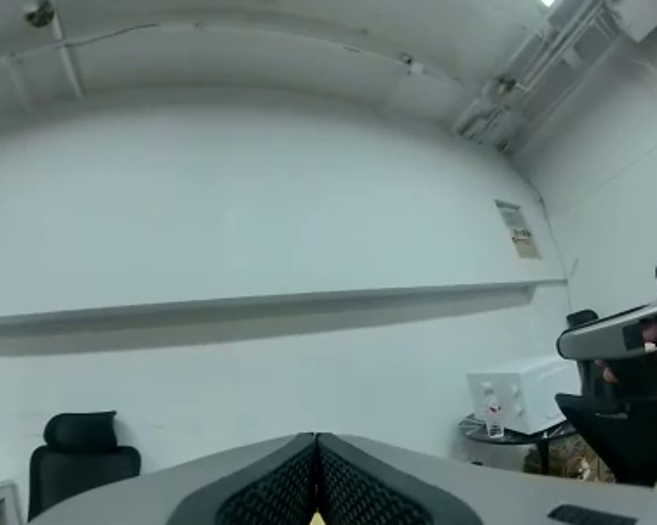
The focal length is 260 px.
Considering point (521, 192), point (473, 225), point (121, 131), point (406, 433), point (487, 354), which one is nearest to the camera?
point (406, 433)

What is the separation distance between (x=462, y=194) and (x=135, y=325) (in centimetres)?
242.8

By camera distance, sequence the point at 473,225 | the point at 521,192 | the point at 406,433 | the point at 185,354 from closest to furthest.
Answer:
the point at 185,354 < the point at 406,433 < the point at 473,225 < the point at 521,192

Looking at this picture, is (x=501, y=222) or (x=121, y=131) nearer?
(x=121, y=131)

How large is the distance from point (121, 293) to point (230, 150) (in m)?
0.997

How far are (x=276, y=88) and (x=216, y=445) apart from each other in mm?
2367

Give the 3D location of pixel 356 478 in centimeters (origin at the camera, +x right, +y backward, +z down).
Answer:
(1.0, -7.2, 7.3)

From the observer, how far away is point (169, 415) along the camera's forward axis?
34.92 inches

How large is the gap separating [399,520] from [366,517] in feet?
0.056

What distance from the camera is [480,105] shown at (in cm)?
233.1

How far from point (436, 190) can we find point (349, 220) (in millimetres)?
908

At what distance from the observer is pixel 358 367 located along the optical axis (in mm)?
1257

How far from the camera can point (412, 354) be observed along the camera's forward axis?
4.554 feet

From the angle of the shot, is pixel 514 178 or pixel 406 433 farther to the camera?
pixel 514 178

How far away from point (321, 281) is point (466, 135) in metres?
2.609

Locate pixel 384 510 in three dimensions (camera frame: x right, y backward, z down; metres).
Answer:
(0.018, -0.058, 0.074)

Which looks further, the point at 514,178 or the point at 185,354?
the point at 514,178

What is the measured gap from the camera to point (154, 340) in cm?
101.5

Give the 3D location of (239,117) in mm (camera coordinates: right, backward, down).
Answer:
(-579, -1626, -981)

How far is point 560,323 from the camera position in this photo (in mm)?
2048

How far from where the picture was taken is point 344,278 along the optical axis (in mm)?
1287

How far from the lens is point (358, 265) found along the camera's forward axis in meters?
1.353

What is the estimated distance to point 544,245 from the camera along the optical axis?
7.573 ft
